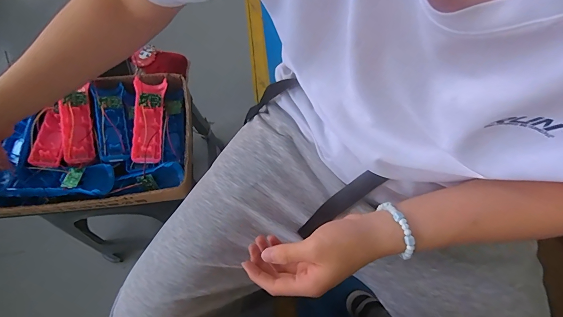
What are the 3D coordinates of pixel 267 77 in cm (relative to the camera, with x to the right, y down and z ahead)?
(-5.7, -30.7, 124.8)

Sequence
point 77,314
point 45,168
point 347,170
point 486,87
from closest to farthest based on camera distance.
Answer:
1. point 486,87
2. point 347,170
3. point 45,168
4. point 77,314

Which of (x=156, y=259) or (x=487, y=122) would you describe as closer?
(x=487, y=122)

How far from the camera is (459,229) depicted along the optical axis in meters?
0.333

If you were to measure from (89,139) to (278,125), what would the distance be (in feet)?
0.987

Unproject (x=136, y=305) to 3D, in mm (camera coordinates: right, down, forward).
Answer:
(-186, 188, 410)

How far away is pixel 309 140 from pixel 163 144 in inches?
9.23

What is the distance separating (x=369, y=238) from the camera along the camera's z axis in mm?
318

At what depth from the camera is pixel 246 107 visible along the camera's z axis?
125.5cm

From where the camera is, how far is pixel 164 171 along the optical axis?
512mm

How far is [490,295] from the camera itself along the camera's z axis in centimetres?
42.5

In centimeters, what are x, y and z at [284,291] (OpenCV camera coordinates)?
(0.2, 13.2, 32.5)

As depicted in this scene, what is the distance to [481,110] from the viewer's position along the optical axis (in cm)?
25.1

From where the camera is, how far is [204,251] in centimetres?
42.2

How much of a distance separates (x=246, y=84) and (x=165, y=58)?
1.942 ft

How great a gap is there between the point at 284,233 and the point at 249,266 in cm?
10.6

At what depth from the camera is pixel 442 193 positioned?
0.354m

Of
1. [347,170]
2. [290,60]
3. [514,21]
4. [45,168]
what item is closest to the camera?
[514,21]

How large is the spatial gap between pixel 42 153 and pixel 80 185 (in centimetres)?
8.1

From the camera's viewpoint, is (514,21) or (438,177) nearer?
(514,21)

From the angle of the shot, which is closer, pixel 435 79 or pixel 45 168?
pixel 435 79

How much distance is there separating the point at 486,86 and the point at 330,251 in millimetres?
183

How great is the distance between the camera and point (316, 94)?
372 millimetres
